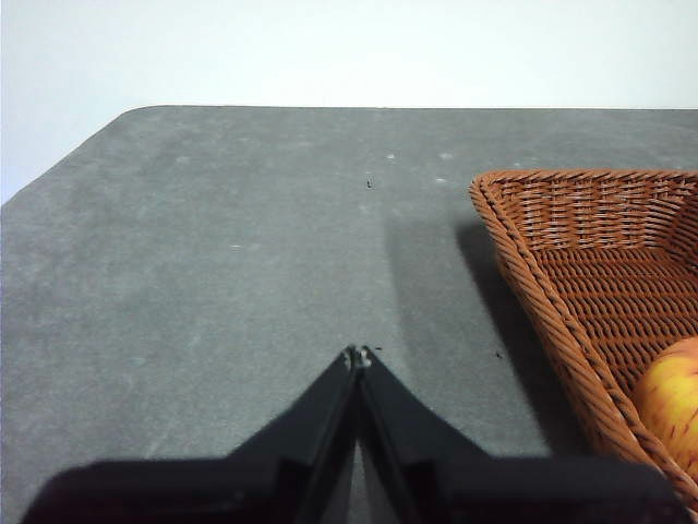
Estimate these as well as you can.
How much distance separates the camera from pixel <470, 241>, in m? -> 0.414m
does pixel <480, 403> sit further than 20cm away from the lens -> yes
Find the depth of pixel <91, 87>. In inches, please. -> 27.9in
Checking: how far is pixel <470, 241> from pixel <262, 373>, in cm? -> 21.4cm
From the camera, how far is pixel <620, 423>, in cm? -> 18.0cm
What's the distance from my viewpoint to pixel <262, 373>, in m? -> 0.284m
